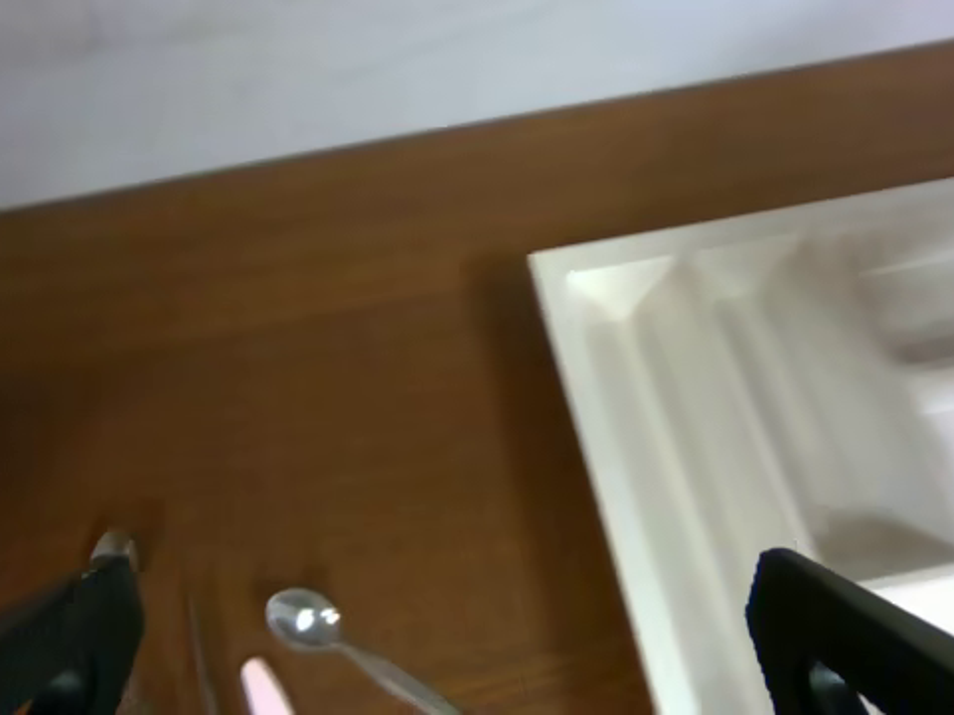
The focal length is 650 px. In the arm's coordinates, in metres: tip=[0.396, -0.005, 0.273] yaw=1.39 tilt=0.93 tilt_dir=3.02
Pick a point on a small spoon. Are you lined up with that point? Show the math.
Small spoon: at (303, 620)
Going straight down, the gripper lands at: (488, 660)
Offset right in the picture ≈ -0.101 m
Offset up in the picture ≈ 0.018 m
Picture right, in the arm's axes = (cos(yaw), sin(yaw)) = (cos(1.39), sin(1.39)) = (0.180, 0.984)
Picture up, in the arm's axes = (-sin(yaw), cos(yaw)) = (-0.984, 0.180)
Move = offset right * picture right + offset up * picture up = -0.101 * (0.180, 0.984) + 0.018 * (-0.984, 0.180) = (-0.036, -0.096) m
New position = tip + move = (0.396, -0.005) + (-0.036, -0.096) = (0.360, -0.101) m
Length of the move = sqrt((-0.036)^2 + (-0.096)^2) = 0.103 m
Lined up (within 0.02 m)? 0.103 >= 0.02, so no
